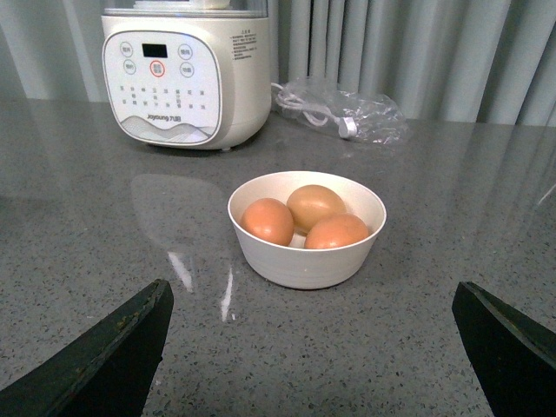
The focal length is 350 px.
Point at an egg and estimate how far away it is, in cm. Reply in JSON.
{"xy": [267, 219], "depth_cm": 25.9}
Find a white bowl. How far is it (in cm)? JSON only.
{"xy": [294, 267], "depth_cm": 22.8}
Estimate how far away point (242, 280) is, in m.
0.26
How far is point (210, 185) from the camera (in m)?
0.39
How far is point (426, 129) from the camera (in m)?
0.60
